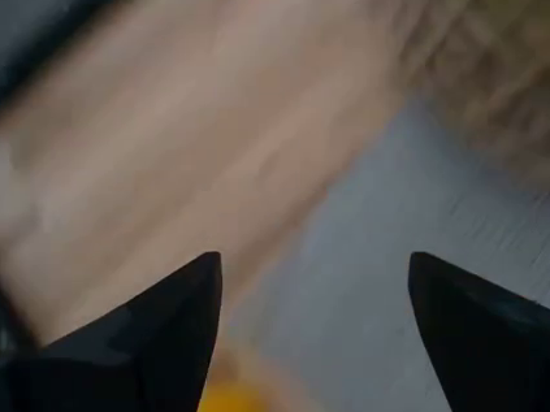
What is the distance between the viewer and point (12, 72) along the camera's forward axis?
35.1 cm

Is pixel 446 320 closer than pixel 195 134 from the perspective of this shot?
Yes

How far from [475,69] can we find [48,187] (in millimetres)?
333

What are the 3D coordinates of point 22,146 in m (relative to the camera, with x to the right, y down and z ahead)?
(-0.212, -0.050, 0.354)

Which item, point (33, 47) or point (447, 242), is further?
point (33, 47)

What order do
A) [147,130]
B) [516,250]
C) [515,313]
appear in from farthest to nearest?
1. [147,130]
2. [516,250]
3. [515,313]

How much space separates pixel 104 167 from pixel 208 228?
10.3 cm

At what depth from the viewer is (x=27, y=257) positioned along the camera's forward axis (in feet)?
1.077

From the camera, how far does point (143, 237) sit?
1.027 feet

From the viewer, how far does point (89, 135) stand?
13.53 inches

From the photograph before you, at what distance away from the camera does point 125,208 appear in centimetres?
32.2

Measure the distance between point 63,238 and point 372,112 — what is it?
0.828 ft

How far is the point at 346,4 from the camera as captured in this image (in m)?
0.324

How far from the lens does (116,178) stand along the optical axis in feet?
1.081

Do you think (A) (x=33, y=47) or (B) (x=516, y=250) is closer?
(B) (x=516, y=250)

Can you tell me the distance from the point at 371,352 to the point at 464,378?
0.194 m

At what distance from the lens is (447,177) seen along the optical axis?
0.279m

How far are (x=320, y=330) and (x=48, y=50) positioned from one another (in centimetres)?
32.3

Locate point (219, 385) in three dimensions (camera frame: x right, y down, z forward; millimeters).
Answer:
(-37, 118, 277)

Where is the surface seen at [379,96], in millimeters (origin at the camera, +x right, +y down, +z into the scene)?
(75, -79, 300)

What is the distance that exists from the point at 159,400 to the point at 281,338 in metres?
0.218

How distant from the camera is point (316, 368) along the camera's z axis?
10.54 inches

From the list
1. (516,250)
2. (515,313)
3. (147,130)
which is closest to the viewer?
(515,313)
